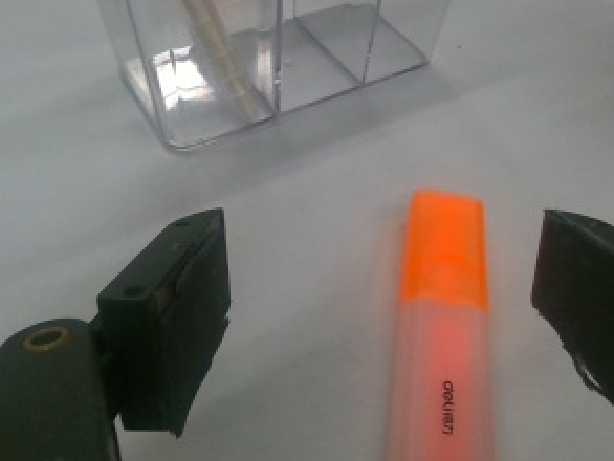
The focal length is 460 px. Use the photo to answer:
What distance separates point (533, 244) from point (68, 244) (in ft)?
0.496

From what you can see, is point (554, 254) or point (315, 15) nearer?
point (554, 254)

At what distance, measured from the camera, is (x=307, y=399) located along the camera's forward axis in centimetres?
11.9

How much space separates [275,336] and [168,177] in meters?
0.070

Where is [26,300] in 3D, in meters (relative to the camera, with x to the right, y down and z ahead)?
(-0.078, 0.020, 0.132)

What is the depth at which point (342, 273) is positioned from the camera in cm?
14.2

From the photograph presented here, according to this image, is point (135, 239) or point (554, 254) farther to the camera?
point (135, 239)

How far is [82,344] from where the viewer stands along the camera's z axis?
0.064 meters

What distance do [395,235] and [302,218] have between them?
0.031 meters

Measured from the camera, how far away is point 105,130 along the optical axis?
0.565 feet

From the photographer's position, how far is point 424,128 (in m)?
0.183

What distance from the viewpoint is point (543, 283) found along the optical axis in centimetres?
9.1

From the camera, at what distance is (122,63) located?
0.186 metres

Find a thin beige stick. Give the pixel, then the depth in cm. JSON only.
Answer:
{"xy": [214, 49], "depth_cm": 14.1}

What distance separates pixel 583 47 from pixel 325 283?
7.83 inches

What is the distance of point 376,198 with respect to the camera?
160mm

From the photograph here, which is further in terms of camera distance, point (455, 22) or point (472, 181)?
point (455, 22)

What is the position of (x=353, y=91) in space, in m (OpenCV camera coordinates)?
(0.020, -0.059, 0.193)

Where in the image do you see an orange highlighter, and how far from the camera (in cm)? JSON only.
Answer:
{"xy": [441, 336], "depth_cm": 11.4}
